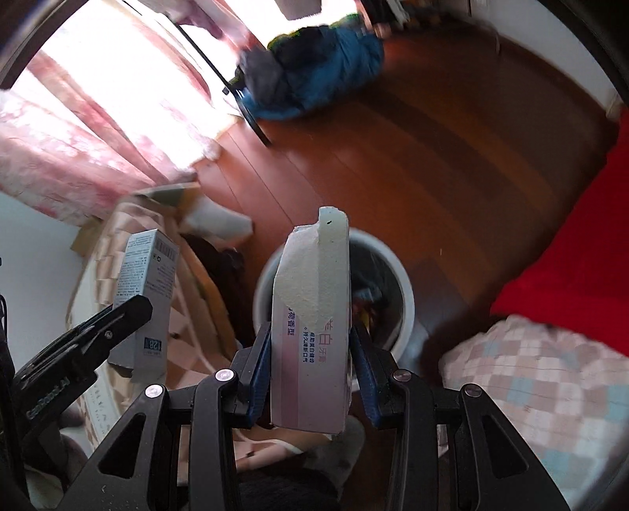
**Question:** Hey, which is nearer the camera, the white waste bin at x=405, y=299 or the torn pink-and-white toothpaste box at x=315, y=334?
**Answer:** the torn pink-and-white toothpaste box

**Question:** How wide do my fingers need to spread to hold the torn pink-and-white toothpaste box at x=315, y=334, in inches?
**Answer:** 1.4 inches

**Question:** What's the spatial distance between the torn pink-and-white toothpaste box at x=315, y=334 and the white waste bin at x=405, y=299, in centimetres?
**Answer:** 24.3 centimetres

